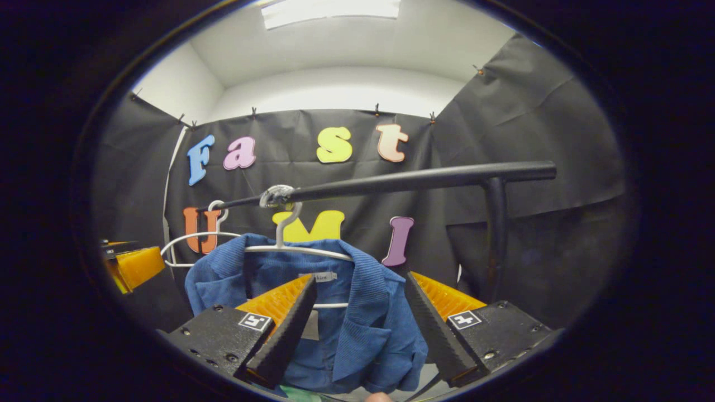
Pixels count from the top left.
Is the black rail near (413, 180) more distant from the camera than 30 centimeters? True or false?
false
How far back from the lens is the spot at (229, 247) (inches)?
approximately 6.9 inches
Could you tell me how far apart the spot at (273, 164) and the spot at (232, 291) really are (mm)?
approximately 733 millimeters
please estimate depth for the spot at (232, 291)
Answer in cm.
approximately 16.5 centimeters
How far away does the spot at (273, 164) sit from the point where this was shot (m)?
approximately 0.755 meters
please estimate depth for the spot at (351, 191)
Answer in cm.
approximately 15.4 centimeters
